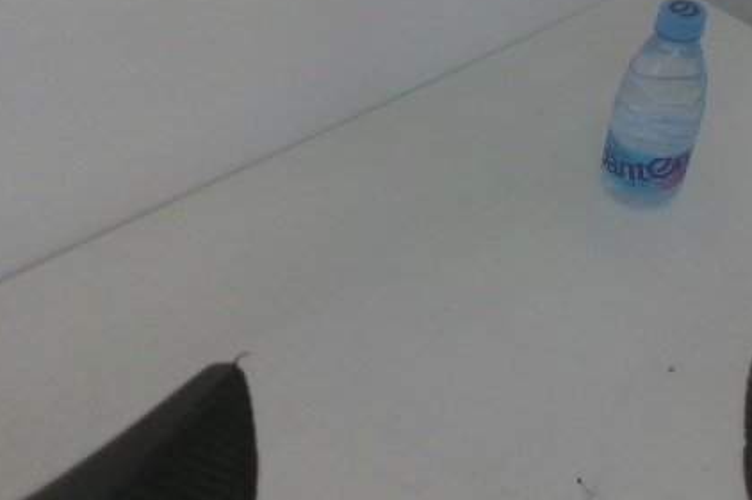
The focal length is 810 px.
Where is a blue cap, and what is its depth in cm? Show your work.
Location: (679, 22)
Opposite edges: (659, 14), (704, 25)
Apparent size = √((704 − 659)² + (25 − 14)²) = 46 px
Physical size ≈ 3.0 cm
Distance = focal length × physical size / apparent size = 810 × 3.0 / 46 = 52.8 cm
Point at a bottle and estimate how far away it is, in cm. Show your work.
Location: (660, 100)
Opposite edges: (620, 92), (703, 113)
Apparent size = √((703 − 620)² + (113 − 92)²) = 86 px
Physical size ≈ 5.9 cm
Distance = focal length × physical size / apparent size = 810 × 5.9 / 86 = 55.6 cm
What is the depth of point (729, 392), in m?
0.528
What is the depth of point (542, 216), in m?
0.646
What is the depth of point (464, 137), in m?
0.713
